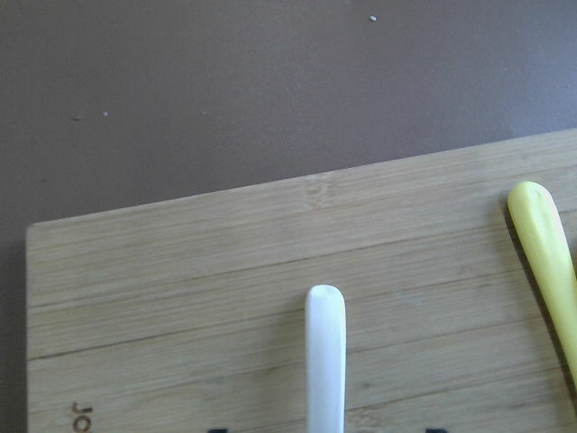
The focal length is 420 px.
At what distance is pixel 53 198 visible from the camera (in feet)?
0.728

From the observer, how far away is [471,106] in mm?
236

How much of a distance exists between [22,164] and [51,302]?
86mm

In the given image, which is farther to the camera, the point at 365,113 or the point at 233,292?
the point at 365,113

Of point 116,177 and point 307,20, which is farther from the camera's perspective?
point 307,20

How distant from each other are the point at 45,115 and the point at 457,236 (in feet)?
0.758

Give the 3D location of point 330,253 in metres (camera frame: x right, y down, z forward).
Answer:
(0.019, 0.018, 0.196)

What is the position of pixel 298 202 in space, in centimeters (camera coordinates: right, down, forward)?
(0.5, -0.6, 20.4)

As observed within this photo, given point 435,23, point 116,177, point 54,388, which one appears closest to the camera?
point 54,388

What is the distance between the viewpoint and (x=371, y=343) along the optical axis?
7.30 inches

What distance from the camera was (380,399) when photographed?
17.9 cm

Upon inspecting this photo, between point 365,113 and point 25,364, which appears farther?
point 365,113

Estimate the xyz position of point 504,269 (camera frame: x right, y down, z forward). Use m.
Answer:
(0.099, 0.025, 0.193)

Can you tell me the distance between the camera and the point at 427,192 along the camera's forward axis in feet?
0.670

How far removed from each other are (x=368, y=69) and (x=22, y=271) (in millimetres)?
217

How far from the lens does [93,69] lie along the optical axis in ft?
0.800

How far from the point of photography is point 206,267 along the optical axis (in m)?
0.195

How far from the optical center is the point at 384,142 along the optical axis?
23.0cm

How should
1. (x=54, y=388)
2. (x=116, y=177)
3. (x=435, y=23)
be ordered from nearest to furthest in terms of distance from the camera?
(x=54, y=388), (x=116, y=177), (x=435, y=23)

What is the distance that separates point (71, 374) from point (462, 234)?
0.188 m

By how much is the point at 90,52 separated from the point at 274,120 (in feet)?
0.389

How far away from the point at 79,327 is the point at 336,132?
161 millimetres

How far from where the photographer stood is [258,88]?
0.240 m
